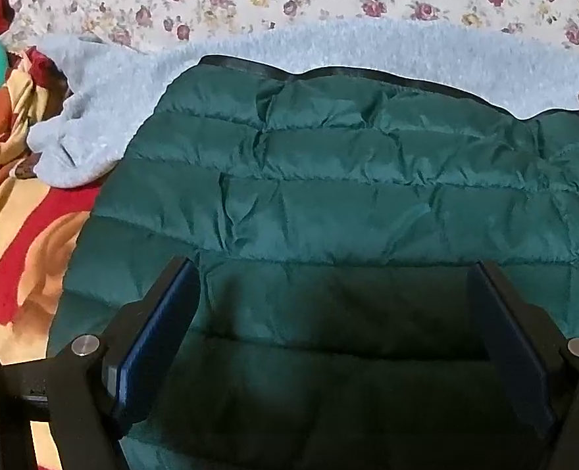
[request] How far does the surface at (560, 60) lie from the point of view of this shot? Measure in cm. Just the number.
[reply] 35.8
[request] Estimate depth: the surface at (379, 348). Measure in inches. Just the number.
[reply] 5.3
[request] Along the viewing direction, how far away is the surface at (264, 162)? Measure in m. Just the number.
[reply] 0.199
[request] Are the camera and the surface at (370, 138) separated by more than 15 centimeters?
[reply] Yes.
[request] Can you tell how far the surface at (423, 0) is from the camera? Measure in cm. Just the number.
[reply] 39.5
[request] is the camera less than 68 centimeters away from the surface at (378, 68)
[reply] Yes.
